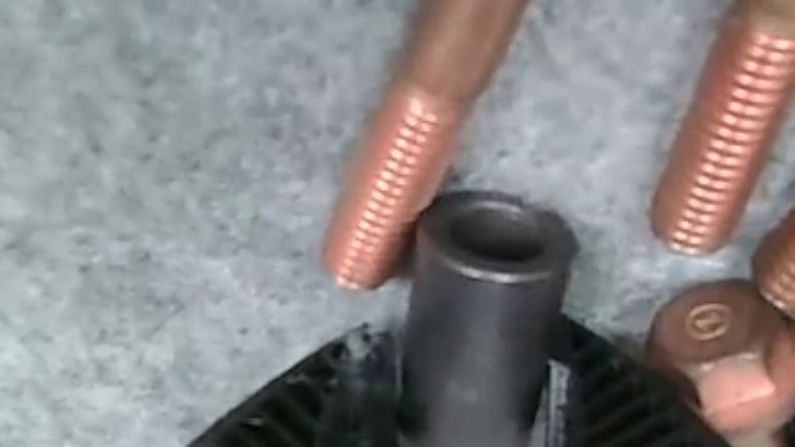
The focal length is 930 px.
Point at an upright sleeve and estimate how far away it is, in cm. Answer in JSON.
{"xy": [484, 310], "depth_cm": 11.8}
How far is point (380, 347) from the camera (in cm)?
12.3
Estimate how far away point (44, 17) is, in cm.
12.0
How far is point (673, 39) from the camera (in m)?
0.115
